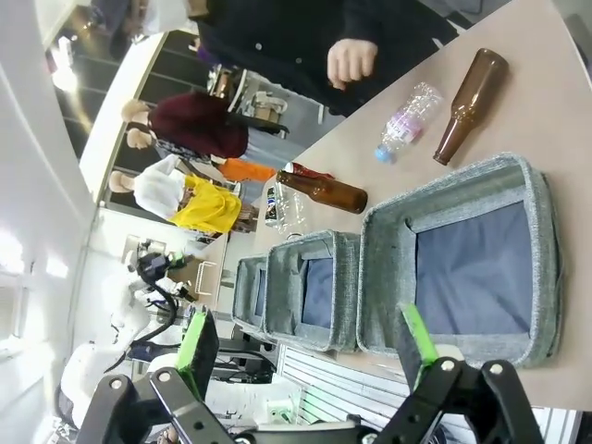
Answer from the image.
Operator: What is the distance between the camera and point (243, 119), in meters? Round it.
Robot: 2.19 m
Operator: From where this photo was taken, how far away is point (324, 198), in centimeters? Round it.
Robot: 67 cm
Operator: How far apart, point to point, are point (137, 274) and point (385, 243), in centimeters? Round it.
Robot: 81 cm
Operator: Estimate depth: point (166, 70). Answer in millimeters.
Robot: 6146 mm
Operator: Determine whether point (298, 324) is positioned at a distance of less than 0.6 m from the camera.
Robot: nope
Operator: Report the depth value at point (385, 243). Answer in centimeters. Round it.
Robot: 54 cm
